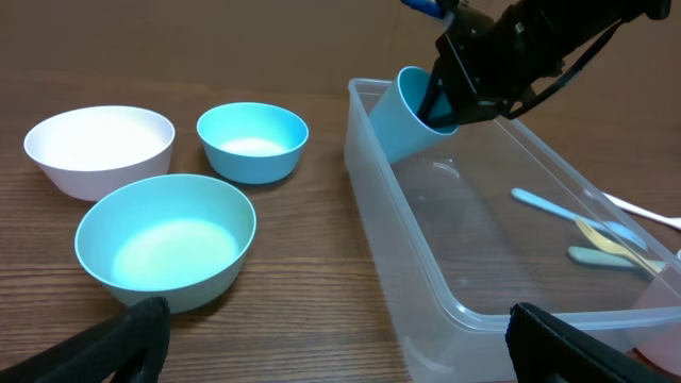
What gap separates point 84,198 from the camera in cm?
30.9

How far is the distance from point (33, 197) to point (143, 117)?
12.3cm

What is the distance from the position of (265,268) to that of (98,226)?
12.7 centimetres

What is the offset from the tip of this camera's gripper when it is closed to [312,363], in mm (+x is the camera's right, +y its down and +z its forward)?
(-20, 83, 141)

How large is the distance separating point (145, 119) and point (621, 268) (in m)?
0.457

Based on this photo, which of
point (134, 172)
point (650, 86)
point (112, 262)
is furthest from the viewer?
point (650, 86)

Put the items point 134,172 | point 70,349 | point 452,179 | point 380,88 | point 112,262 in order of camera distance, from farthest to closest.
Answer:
1. point 452,179
2. point 380,88
3. point 134,172
4. point 112,262
5. point 70,349

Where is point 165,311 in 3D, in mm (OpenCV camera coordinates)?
(-48, 32, 94)

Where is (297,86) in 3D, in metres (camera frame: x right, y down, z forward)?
(-0.077, -0.182, 0.593)

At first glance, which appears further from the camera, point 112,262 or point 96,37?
point 96,37

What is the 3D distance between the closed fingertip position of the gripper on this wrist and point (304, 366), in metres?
0.164

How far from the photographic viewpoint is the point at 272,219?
34.0 centimetres

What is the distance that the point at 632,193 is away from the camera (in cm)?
50.6

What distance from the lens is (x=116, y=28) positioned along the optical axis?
50.1 centimetres

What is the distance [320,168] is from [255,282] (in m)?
0.182

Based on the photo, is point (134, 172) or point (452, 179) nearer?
point (134, 172)

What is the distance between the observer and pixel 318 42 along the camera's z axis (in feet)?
1.819

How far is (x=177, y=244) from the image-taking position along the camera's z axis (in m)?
0.292

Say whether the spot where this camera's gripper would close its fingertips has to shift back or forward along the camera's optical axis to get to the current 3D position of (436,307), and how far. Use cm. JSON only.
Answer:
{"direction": "forward", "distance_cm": 8.8}

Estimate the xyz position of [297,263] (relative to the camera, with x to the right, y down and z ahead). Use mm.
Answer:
(-39, 62, 302)

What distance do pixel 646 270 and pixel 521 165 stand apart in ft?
0.485

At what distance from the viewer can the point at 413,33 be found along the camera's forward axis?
1.865 ft

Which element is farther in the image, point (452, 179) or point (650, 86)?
point (650, 86)

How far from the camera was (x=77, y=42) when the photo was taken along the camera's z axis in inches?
19.80

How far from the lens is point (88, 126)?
35.1 cm

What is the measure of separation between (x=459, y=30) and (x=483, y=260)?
21.6cm

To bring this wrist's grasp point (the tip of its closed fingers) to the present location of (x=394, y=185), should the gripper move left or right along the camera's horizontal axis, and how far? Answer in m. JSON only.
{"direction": "right", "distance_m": 0.038}
